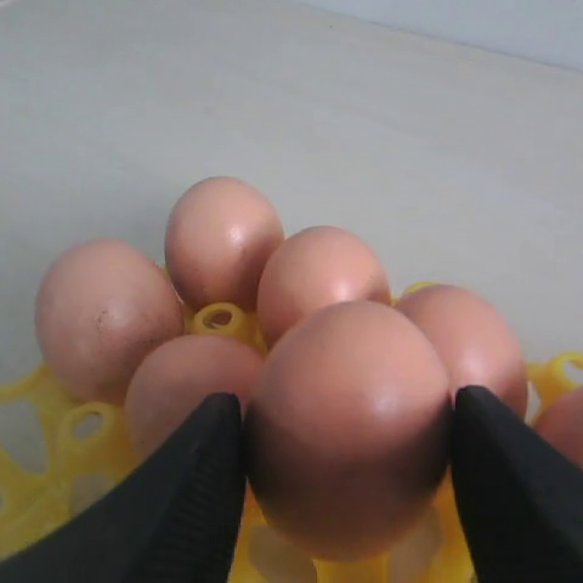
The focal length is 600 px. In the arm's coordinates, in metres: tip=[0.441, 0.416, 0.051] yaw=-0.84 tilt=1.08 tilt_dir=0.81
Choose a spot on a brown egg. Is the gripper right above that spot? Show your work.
Brown egg: at (351, 352)
Where the gripper would land: (345, 435)
Gap right in the image ≈ 0.004 m
Gap up in the image ≈ 0.004 m
Image right, in the arm's axes = (cos(yaw), sin(yaw)) = (cos(-0.84), sin(-0.84)) = (0.667, -0.745)
Image up, in the arm's axes = (-sin(yaw), cos(yaw)) = (0.745, 0.667)
Move = gap right × image right + gap up × image up = 0.004 × (0.667, -0.745) + 0.004 × (0.745, 0.667) = (0.006, 0.000) m
Target = tip + move = (0.441, 0.416) + (0.006, 0.000) = (0.447, 0.416) m
Length of the move = √(0.006² + 0.000²) = 0.006 m
Lined up (within 0.02 m)? 0.006 < 0.02, so yes
